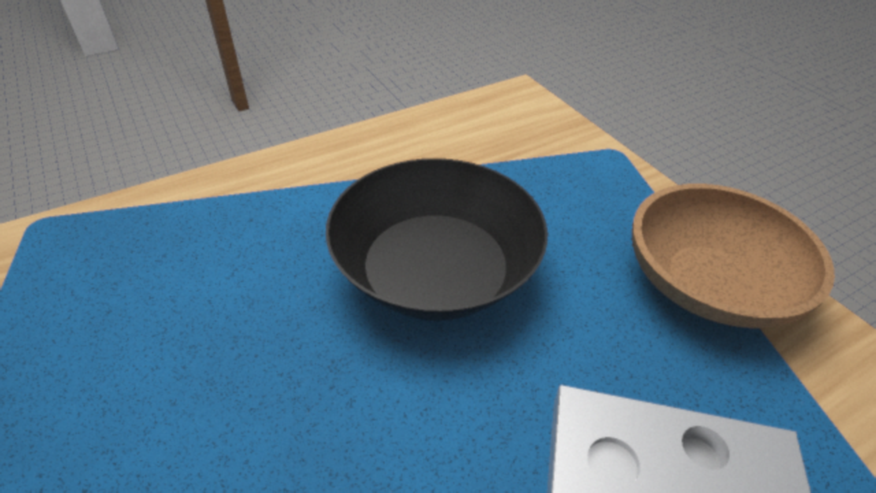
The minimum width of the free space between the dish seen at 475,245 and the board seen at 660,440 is 45 mm.
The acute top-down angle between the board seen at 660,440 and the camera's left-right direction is 12 degrees.
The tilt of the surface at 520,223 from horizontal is 60 degrees.
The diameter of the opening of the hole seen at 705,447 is 18 mm.
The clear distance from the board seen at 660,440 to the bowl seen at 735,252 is 47 mm.
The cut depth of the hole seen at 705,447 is 10 mm.
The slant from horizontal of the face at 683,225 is 36 degrees.
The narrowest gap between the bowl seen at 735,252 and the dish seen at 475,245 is 46 mm.
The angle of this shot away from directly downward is 45 degrees.
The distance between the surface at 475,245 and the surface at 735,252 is 145 mm.
